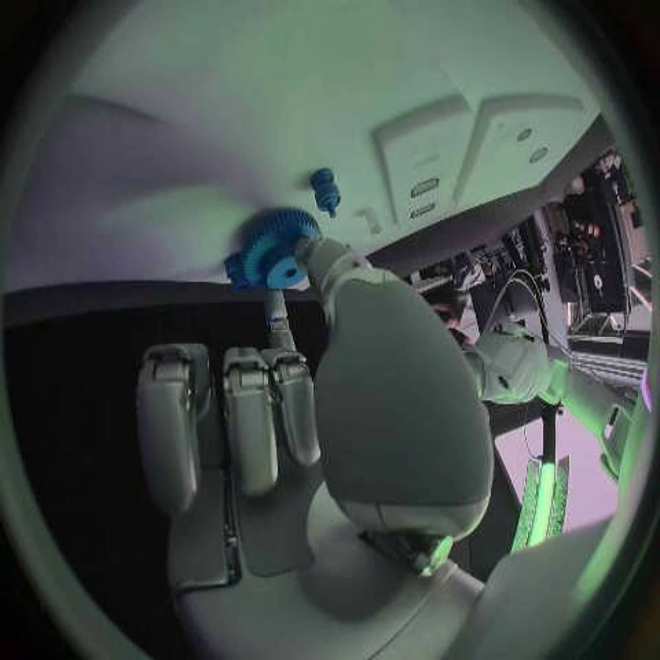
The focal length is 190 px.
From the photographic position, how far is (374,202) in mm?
130

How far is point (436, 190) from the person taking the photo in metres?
0.120

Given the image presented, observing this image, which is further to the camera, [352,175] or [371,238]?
[371,238]

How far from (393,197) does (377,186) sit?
0.70 inches

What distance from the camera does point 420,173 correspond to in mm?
98

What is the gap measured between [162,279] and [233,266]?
0.060m

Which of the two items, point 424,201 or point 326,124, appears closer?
point 326,124

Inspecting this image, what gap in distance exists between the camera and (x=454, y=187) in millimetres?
120

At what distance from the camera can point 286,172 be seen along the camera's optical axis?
0.264 feet

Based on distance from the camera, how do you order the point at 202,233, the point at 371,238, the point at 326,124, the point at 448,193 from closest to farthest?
the point at 326,124
the point at 202,233
the point at 448,193
the point at 371,238

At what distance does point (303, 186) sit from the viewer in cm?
9.4

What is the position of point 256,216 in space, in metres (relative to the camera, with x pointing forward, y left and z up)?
(0.103, 0.043, 0.057)

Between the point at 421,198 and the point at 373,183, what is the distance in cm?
5.3

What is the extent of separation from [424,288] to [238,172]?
150.3cm

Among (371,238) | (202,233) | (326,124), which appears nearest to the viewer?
(326,124)

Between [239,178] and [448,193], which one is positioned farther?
[448,193]

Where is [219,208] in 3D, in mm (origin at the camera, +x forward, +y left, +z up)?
(83, 57, 53)

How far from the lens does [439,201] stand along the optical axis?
140mm

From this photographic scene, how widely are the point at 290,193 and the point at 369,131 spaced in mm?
51

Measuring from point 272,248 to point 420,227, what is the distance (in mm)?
178

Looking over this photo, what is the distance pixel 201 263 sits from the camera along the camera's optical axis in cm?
12.0

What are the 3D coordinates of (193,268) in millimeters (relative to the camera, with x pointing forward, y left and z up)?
(121, 103, 38)

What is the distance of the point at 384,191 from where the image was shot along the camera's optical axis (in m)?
0.119
